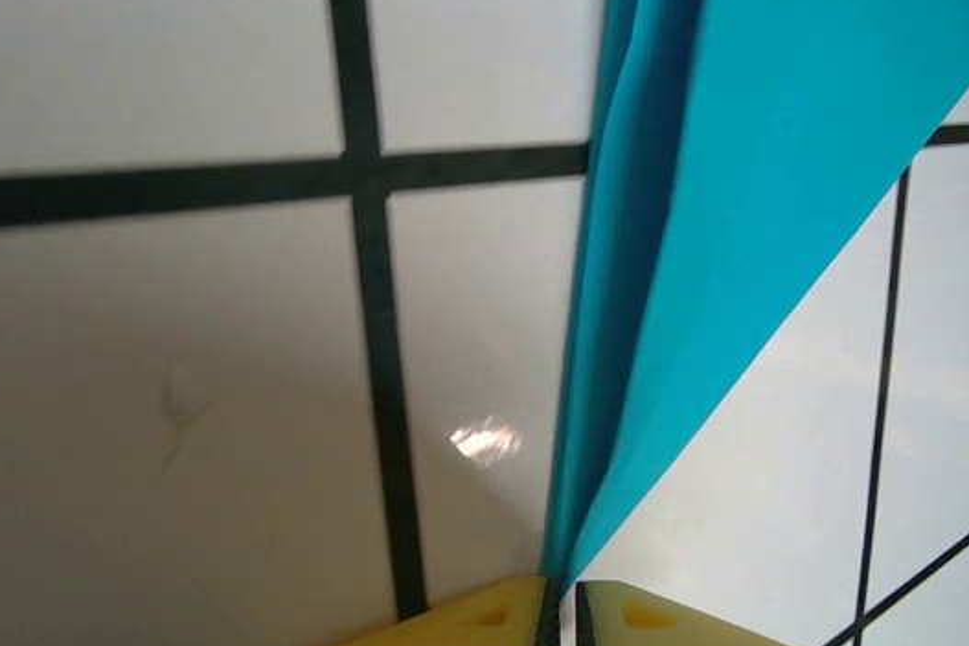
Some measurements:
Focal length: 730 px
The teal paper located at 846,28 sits 9.3 cm from the gripper's fingertips.
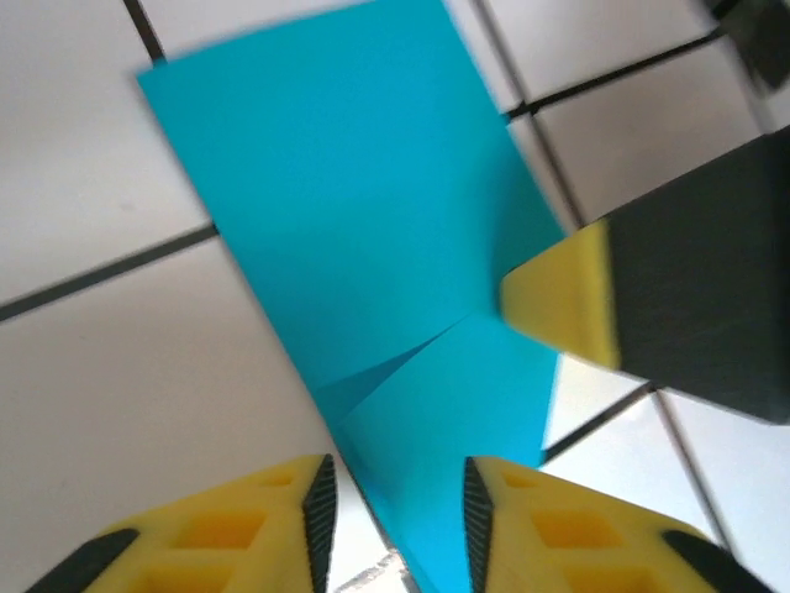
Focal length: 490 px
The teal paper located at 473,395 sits 5.4 cm from the gripper's fingertips.
